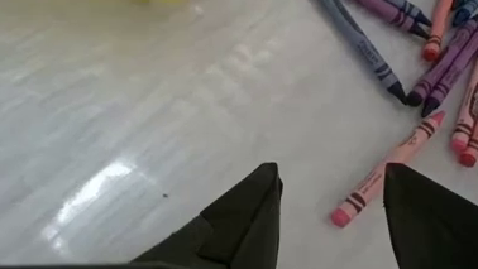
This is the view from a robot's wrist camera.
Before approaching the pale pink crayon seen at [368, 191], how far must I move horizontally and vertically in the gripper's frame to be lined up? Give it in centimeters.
Right 2.6 centimeters, down 4.9 centimeters

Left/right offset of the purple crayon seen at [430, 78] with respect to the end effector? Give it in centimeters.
Right 6.9 centimeters

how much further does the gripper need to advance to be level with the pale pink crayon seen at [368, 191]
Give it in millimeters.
About 78 millimeters

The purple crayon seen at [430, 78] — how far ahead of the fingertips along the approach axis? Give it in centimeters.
About 13.4 centimeters

